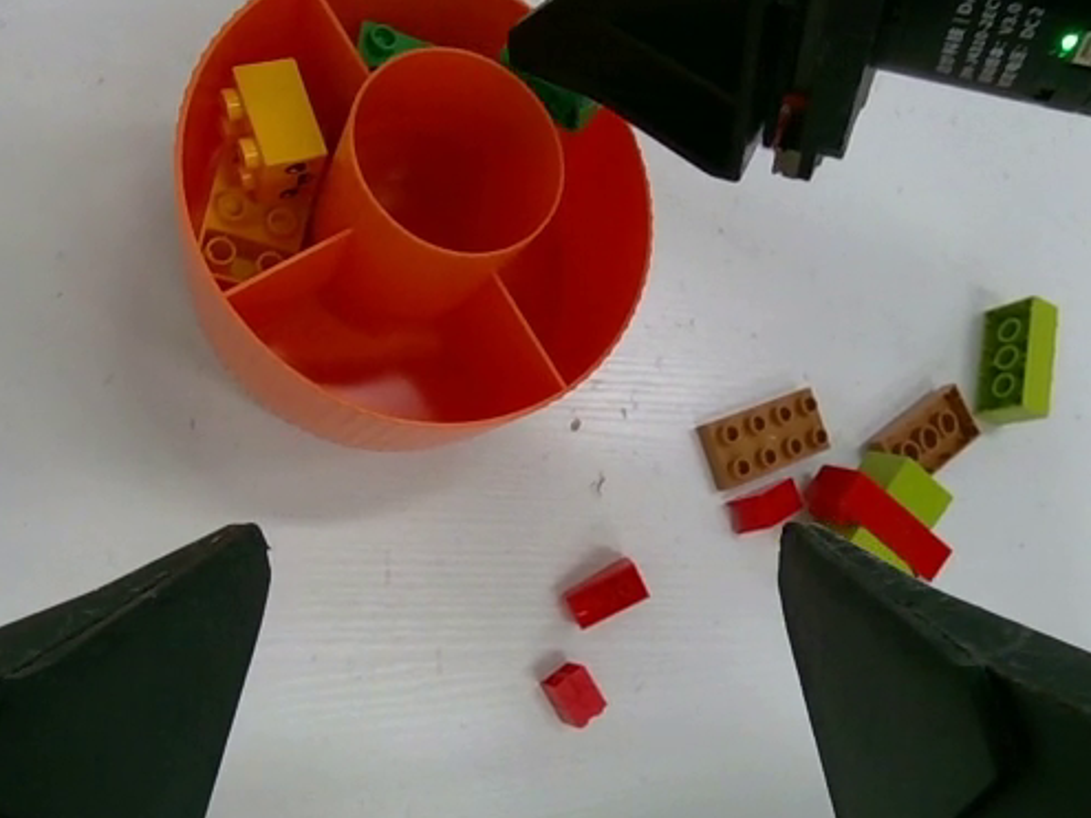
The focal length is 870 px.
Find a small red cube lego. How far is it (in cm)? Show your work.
Position in the image: (571, 689)
Edges: (558, 668), (590, 721)
Size in pixels = √((590 − 558)² + (721 − 668)²) = 62 px
Physical size ≈ 2.4 cm
Depth = focal length × physical size ÷ size in pixels = 870 × 2.4 ÷ 62 = 33.7 cm
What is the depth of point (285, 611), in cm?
31.9
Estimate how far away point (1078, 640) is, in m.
0.479
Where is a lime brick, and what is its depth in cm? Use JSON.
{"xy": [1021, 331], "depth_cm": 45.8}
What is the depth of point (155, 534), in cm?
30.5
